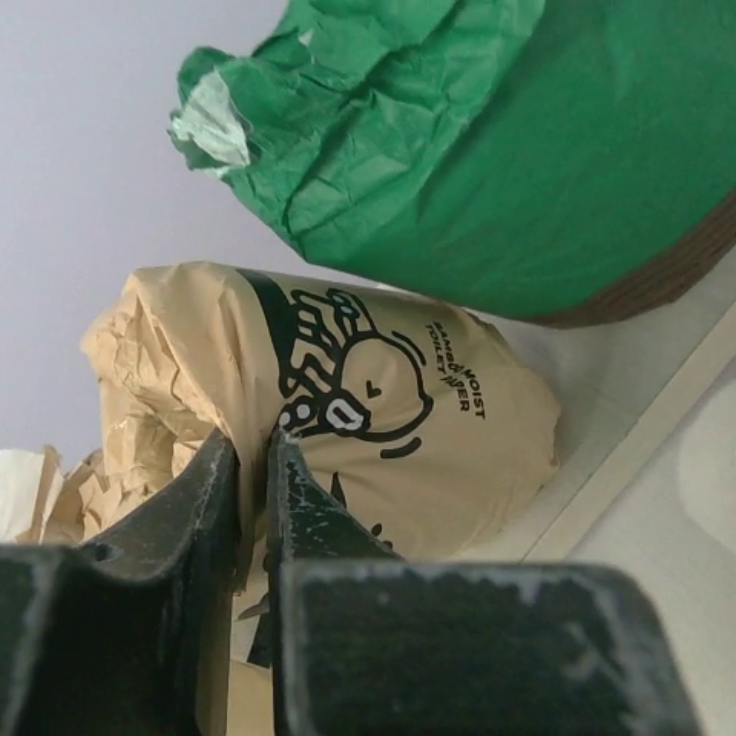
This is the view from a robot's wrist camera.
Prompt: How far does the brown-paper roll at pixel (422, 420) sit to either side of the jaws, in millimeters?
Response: right: 36 mm

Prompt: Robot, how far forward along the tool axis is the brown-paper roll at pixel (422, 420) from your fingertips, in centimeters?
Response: 1.1 cm

